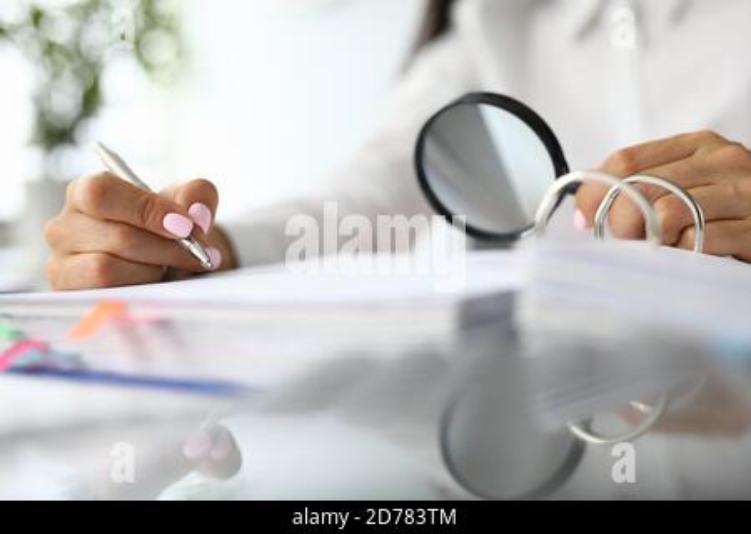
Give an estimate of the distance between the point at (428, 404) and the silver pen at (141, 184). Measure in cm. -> 24.7 cm
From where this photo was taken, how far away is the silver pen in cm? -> 67.8 cm
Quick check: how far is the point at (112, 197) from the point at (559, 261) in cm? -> 28.9 cm
